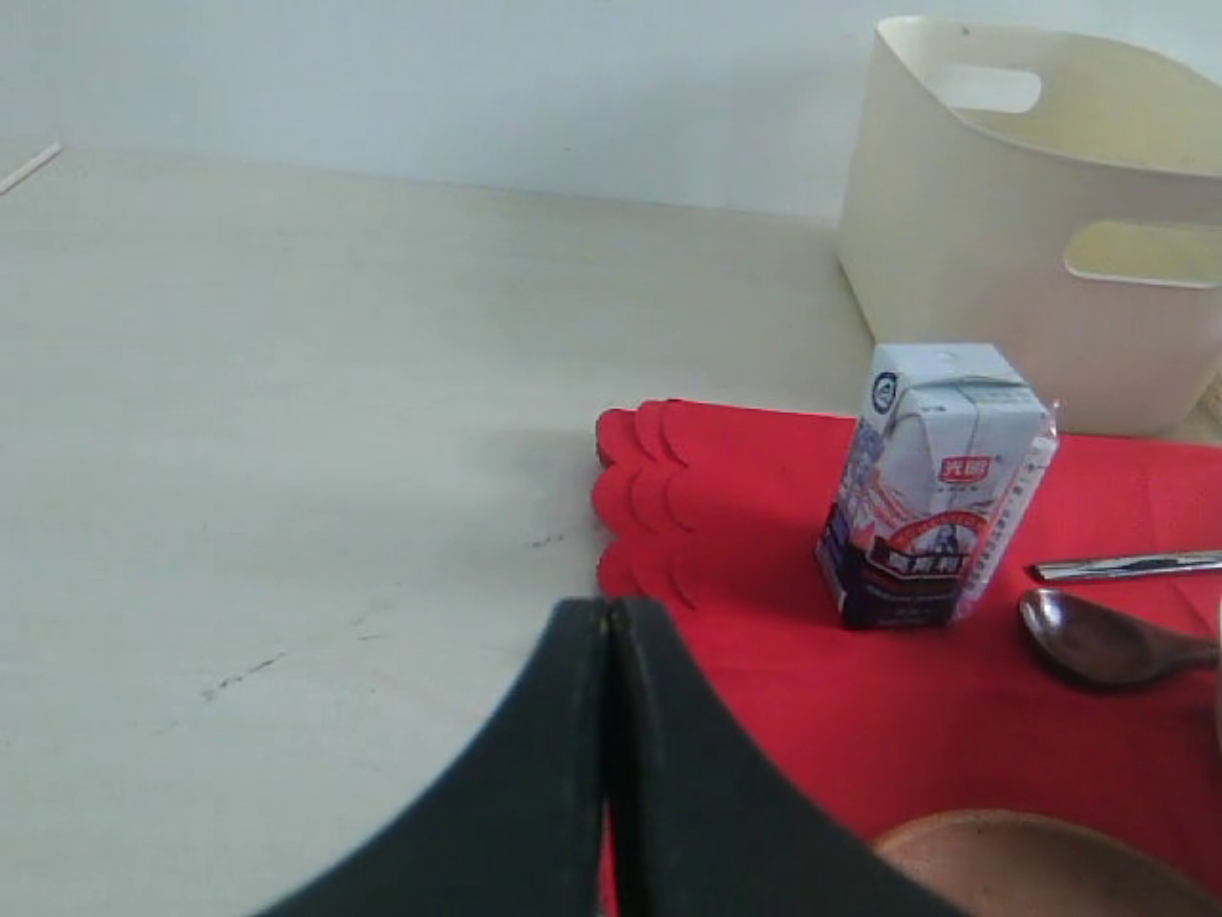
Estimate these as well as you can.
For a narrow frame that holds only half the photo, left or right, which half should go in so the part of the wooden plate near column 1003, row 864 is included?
Right.
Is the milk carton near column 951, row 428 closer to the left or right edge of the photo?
Right.
